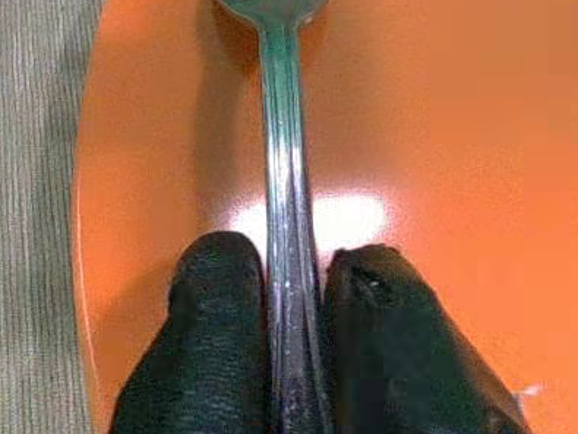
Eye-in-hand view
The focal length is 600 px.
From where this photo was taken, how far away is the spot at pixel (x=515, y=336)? Somewhere near 0.108 m.
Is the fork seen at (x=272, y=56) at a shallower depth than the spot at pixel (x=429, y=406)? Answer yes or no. no
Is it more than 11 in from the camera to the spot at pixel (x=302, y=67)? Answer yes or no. no
